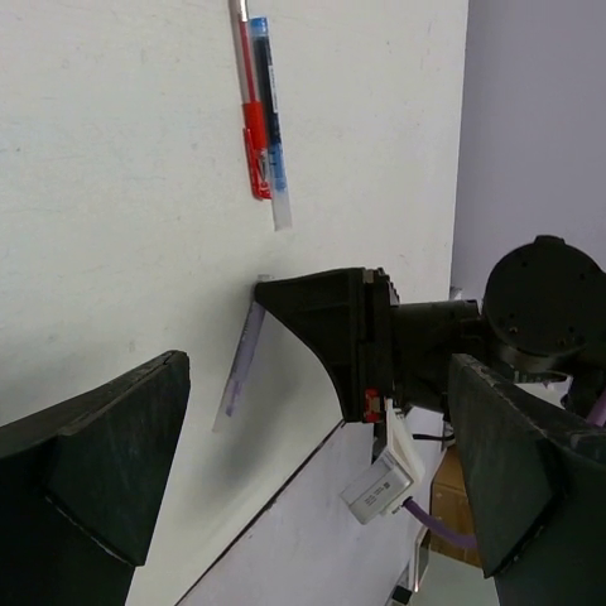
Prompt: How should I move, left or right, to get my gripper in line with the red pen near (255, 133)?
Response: I'm going with left.

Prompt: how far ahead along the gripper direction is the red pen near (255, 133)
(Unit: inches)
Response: Roughly 8.5 in.

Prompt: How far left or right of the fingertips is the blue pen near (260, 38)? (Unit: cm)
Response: About 4.4 cm to the left, I think.

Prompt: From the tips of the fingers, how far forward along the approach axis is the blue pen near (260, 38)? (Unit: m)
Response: Roughly 0.253 m ahead of the tips.

